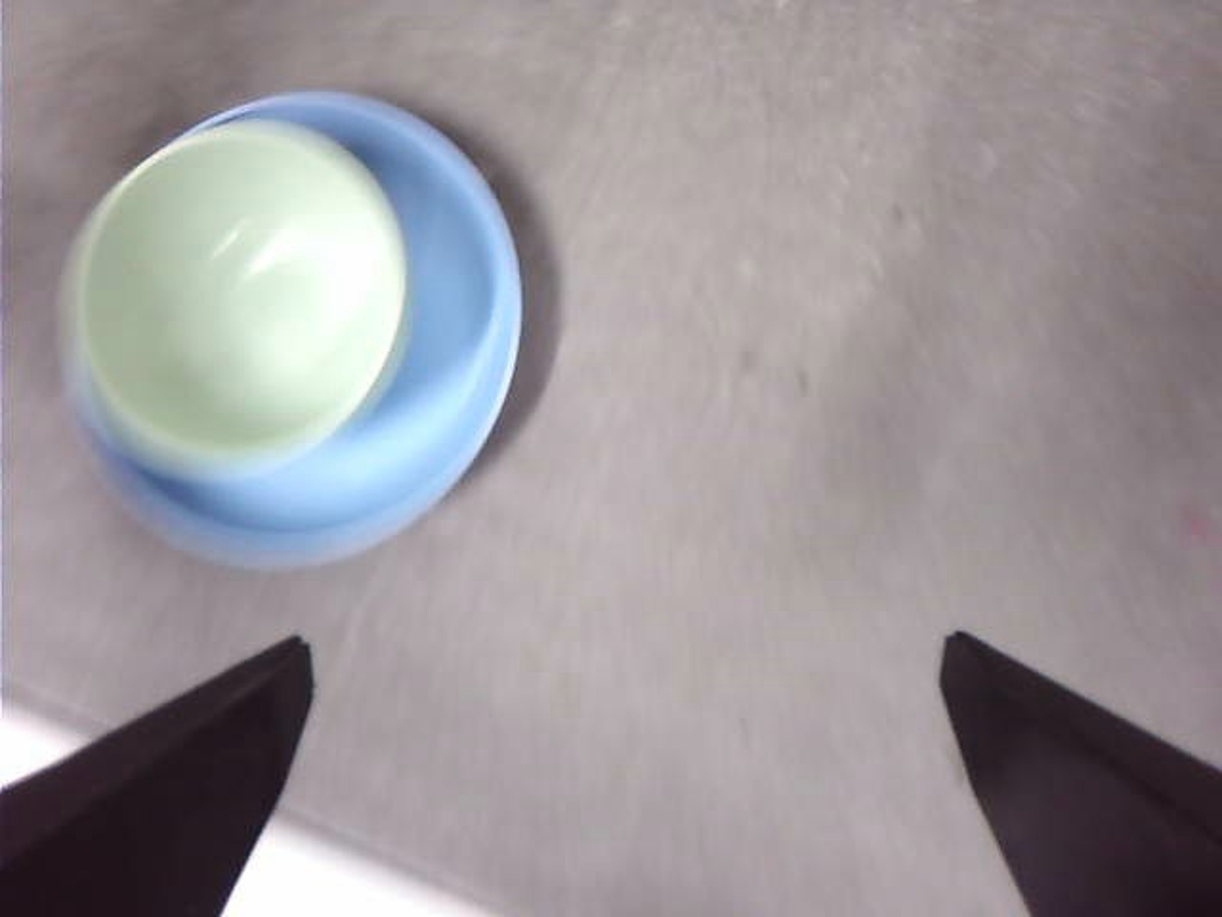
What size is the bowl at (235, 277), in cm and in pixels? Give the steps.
Physical span ≈ 13.5 cm
Opposite edges: (92, 389), (388, 203)
Span in the image = sqrt((388 - 92)^2 + (389 - 203)^2) = 350 px
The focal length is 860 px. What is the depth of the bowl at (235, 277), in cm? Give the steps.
Depth = focal length * physical span / span in the image = 860 * 13.5 / 350 = 33.2 cm
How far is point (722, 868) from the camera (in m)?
0.342
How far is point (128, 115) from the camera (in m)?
0.399
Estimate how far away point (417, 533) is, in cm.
36.5
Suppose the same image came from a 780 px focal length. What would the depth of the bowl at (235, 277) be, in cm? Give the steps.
Depth = focal length * physical span / span in the image = 780 * 13.5 / 350 = 30.1 cm
